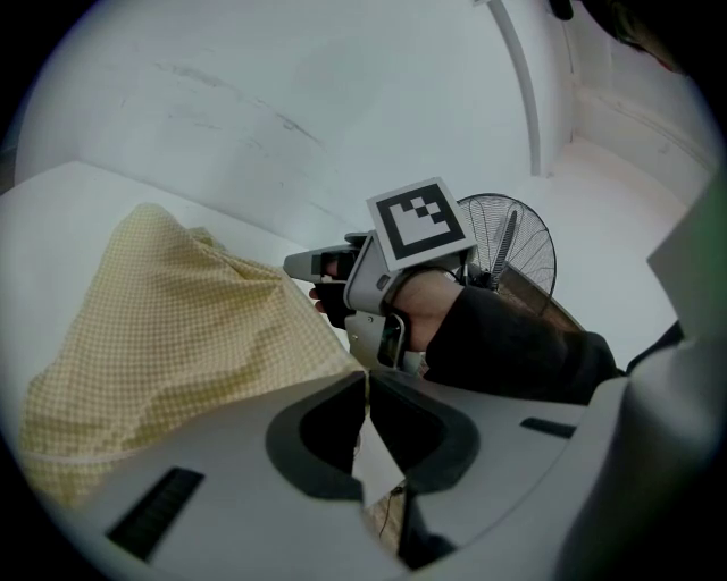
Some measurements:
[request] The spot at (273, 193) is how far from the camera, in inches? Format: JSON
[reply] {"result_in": 15.6}
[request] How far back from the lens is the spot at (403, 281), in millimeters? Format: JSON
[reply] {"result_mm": 122}
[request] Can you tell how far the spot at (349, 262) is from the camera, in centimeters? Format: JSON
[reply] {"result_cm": 14.6}
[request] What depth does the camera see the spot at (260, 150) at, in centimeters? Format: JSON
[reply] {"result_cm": 31.2}
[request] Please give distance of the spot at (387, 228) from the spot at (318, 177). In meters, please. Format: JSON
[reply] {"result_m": 0.438}
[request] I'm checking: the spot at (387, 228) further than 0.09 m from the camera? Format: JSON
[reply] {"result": true}
